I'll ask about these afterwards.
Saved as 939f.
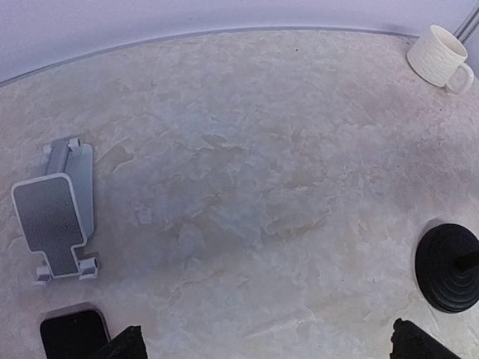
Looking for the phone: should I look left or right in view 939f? Left
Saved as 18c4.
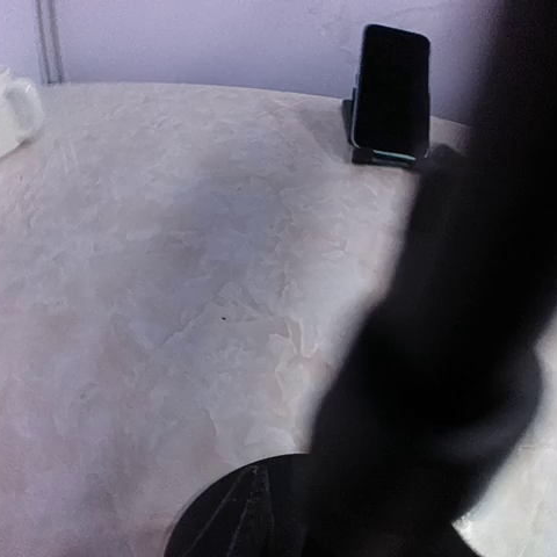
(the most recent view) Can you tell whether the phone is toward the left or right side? Right
